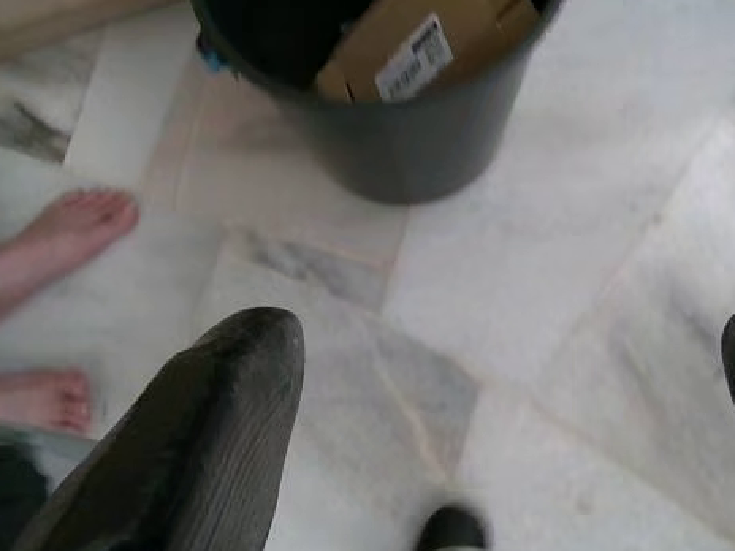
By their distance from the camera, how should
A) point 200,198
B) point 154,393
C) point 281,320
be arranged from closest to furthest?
point 154,393 → point 281,320 → point 200,198

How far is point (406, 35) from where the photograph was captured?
597 millimetres

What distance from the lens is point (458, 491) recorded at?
65.0cm

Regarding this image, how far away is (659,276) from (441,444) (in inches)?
11.65

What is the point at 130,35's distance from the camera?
841 millimetres

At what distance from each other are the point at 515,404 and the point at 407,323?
0.467ft

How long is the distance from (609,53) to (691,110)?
0.116 m

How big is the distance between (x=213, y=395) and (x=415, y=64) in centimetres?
57.2

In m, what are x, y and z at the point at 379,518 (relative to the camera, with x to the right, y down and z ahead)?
(0.012, 0.250, 0.658)

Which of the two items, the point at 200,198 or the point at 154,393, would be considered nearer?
the point at 154,393

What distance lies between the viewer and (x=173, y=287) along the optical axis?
0.752m

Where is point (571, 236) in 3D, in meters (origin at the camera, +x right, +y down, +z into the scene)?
(0.223, -0.043, 0.690)

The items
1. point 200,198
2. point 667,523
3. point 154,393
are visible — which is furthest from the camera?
point 200,198

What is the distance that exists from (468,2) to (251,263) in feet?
1.207

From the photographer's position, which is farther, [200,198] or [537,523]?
[200,198]

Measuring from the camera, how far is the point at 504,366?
66.9 centimetres

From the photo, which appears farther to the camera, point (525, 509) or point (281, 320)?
point (525, 509)

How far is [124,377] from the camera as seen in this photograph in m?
0.741

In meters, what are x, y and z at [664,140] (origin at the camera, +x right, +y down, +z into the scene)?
(0.335, -0.153, 0.702)

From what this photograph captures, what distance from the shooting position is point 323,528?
2.185 ft

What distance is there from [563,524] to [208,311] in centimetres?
44.3

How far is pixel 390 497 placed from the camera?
2.167 ft

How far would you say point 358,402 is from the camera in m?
0.686
